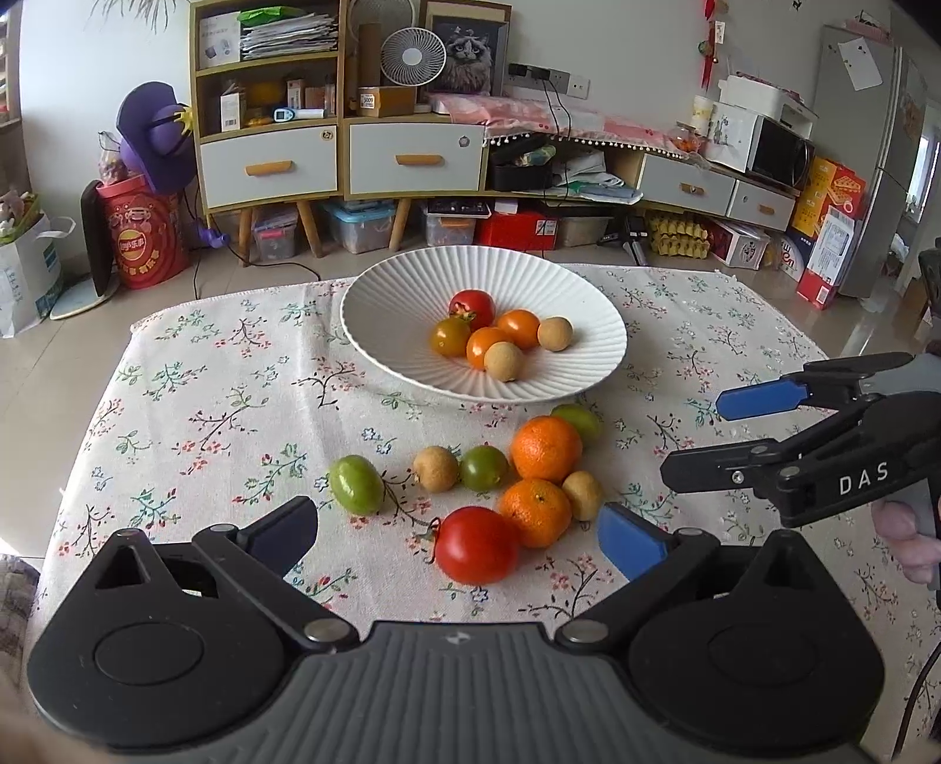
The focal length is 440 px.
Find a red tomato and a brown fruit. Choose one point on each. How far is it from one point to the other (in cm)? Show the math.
Red tomato: at (475, 545), depth ≈ 18.8 cm
Brown fruit: at (436, 471), depth ≈ 23.0 cm
Gap in the image plane ≈ 3.3 cm
Depth gap = 23.0 - 18.8 = 4.2 cm
Straight-line distance = √(gap in the image plane² + depth gap²) = √(3.3² + 4.2²) = 5.3 cm
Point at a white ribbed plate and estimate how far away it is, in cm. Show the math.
Pixel: (390, 311)
Edges: (341, 307), (626, 341)
Size in pixels = √((626 - 341)² + (341 - 307)²) = 287 px
True size ≈ 20.2 cm
Depth = focal length · true size / size in pixels = 440 · 20.2 / 287 = 31.0 cm
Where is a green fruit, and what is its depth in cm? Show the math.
Pixel: (357, 486)
Edges: (339, 459), (374, 513)
Size in pixels = √((374 - 339)² + (513 - 459)²) = 64 px
True size ≈ 3.3 cm
Depth = focal length · true size / size in pixels = 440 · 3.3 / 64 = 22.7 cm
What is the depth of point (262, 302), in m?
0.37
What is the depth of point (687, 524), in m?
0.23
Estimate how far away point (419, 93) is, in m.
1.05
